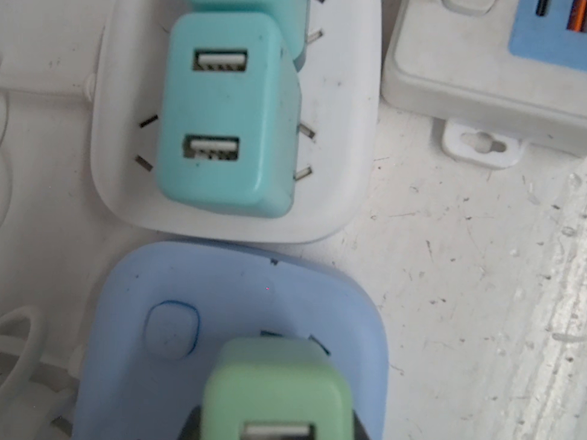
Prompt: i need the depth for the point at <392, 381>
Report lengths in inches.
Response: Approx. 6.0 inches

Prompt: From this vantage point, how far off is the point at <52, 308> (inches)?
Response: Approx. 6.7 inches

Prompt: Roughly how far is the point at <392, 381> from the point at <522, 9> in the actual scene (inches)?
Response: Approx. 4.8 inches

